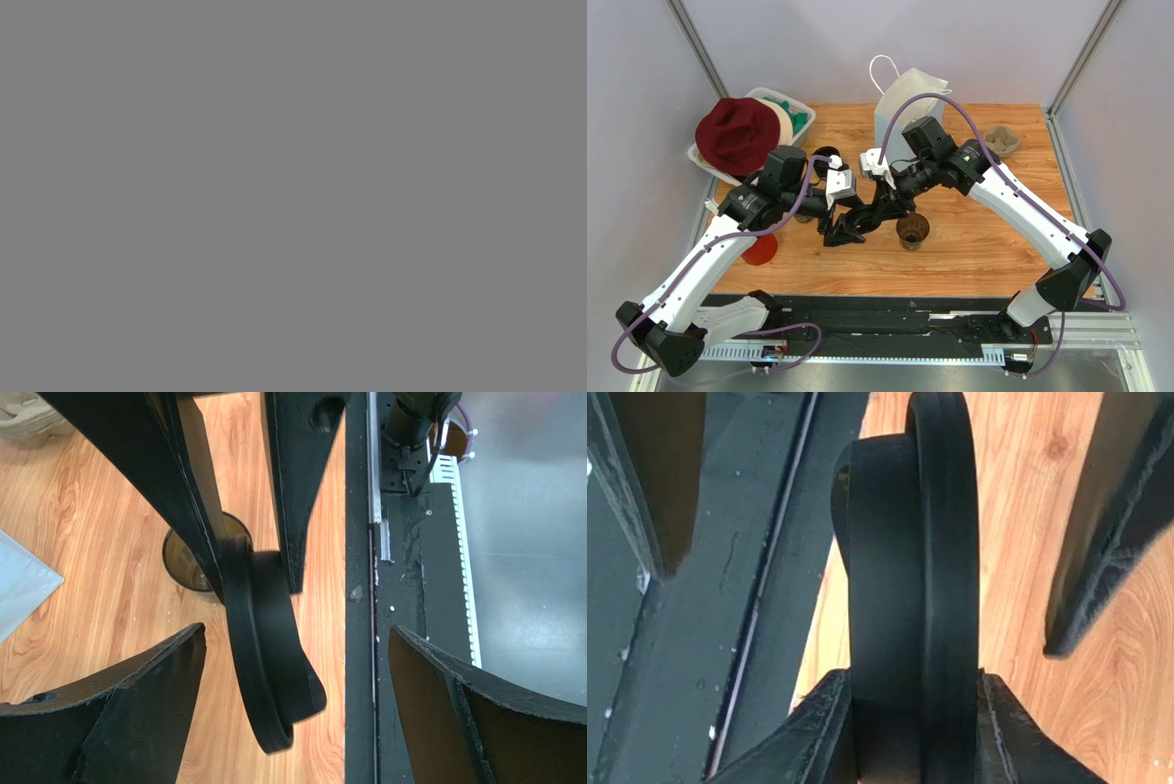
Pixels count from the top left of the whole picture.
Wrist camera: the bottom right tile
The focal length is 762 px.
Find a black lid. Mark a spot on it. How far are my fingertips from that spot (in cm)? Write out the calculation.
Where the fingertips would meet: at (906, 692), depth ≈ 14.9 cm
Black lid: at (923, 537), depth ≈ 12.4 cm
Forward = object depth - fingertip depth = 12.4 - 14.9 = -2.5 cm
Right of the fingertips ≈ 0.3 cm
Down from the fingertips ≈ -2.8 cm
Straight-line distance = √(forward² + right² + down²) = √((-2.5)² + 0.3² + (-2.8)²) = 3.8 cm
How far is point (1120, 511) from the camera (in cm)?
11.7
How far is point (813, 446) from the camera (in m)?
0.461
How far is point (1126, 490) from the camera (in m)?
0.113
